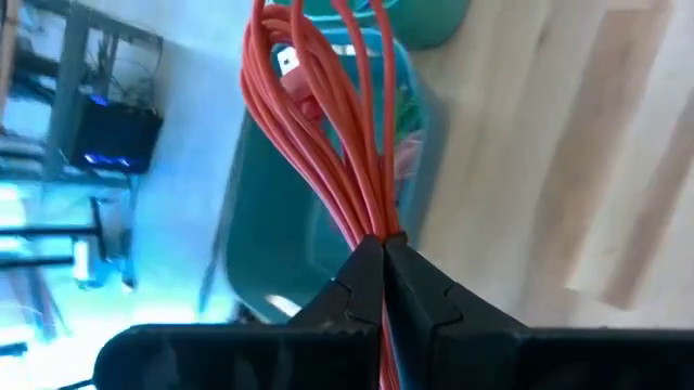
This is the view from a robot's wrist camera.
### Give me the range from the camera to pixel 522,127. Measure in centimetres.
33.6 cm

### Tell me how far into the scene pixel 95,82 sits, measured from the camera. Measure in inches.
96.5 in

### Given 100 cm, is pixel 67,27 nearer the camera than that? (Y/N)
N

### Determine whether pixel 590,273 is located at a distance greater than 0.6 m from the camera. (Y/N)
N

